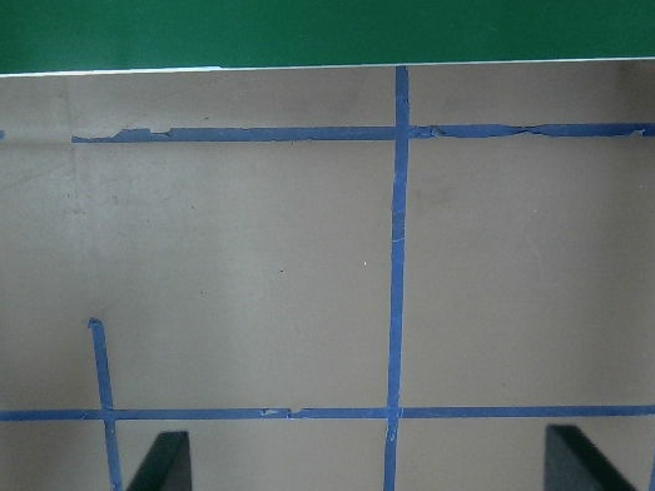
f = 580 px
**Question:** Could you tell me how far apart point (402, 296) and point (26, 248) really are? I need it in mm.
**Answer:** 304 millimeters

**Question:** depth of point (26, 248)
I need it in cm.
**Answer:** 46 centimeters

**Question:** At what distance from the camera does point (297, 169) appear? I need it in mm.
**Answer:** 446 millimeters

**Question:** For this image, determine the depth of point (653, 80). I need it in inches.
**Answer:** 17 inches

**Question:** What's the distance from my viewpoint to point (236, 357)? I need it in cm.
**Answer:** 49 centimeters

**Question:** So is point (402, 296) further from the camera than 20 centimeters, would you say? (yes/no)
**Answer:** yes

